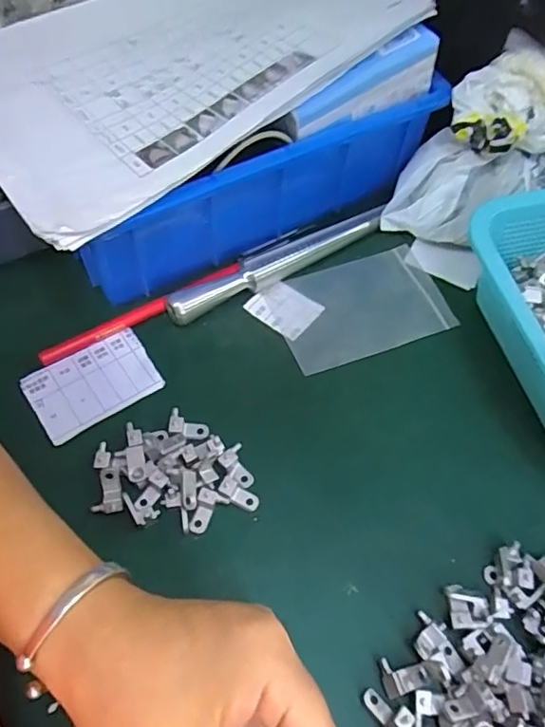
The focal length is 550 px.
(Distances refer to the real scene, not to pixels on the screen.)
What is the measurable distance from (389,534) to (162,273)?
23.3 centimetres

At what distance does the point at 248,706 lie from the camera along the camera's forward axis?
7.36 inches

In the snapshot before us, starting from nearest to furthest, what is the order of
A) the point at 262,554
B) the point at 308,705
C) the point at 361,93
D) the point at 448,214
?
the point at 308,705 < the point at 262,554 < the point at 361,93 < the point at 448,214

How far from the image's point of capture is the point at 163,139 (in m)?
0.342

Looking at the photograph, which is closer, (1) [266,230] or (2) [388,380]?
(2) [388,380]

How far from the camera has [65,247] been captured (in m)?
0.305

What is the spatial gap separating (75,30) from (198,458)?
33.7 centimetres

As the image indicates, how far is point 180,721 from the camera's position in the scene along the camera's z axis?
18.2 cm

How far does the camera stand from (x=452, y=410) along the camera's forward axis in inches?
14.14

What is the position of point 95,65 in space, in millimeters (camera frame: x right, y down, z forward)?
(-126, -213, 393)

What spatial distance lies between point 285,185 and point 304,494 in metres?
0.207

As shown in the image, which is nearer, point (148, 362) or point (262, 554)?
point (262, 554)

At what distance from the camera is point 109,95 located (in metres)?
0.371

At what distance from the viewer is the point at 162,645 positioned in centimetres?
18.9

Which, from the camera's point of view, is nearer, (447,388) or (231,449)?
(231,449)

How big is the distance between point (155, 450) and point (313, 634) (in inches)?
5.22

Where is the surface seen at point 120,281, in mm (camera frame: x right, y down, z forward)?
(-107, -58, 389)

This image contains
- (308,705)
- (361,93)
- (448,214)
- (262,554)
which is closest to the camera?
(308,705)

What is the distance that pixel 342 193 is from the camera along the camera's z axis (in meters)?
0.419

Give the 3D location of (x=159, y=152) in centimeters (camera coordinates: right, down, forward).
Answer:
(-6.9, -12.9, 33.6)

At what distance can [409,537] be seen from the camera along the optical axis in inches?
12.44

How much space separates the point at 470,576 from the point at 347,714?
97mm

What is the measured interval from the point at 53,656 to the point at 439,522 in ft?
0.708
